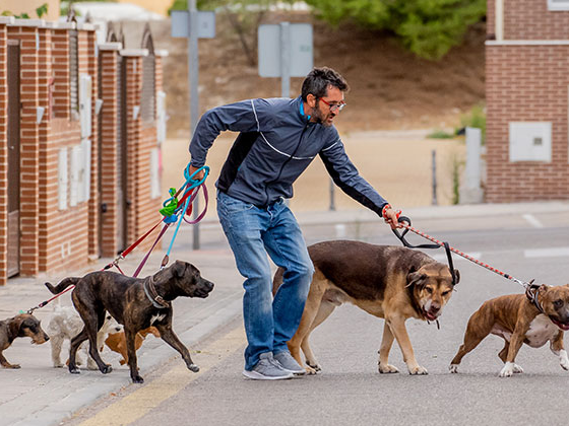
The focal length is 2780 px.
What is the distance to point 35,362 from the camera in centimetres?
1803

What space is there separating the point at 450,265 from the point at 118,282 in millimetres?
1988

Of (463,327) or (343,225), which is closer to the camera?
(463,327)

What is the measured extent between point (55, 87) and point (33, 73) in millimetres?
1679

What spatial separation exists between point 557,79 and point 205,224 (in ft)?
24.4

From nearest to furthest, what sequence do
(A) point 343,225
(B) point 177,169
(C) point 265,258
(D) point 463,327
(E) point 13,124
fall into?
(C) point 265,258 → (D) point 463,327 → (E) point 13,124 → (A) point 343,225 → (B) point 177,169

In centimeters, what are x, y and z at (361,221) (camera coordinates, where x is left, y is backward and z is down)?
(-132, -4792, 15)

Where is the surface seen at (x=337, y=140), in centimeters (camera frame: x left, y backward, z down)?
(-33, -1740, -45)

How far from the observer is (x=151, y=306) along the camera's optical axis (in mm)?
16266

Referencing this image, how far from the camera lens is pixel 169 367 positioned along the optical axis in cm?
1821

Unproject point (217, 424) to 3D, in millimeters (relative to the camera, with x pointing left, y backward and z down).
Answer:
(342, -14312, 1089)

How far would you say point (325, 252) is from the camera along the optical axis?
17.5m

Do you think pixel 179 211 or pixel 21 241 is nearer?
pixel 179 211

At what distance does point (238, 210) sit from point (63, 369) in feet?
5.28

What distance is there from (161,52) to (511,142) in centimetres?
1505

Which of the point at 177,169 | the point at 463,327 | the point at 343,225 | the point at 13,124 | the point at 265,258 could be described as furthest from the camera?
the point at 177,169

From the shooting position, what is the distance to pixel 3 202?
27101mm

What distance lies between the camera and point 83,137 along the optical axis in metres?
31.3

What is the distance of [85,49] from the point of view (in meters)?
31.4

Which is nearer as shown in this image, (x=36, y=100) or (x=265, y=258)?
(x=265, y=258)

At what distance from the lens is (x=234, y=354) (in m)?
19.7

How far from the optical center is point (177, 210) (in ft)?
58.2

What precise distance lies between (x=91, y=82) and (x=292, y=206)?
2725cm
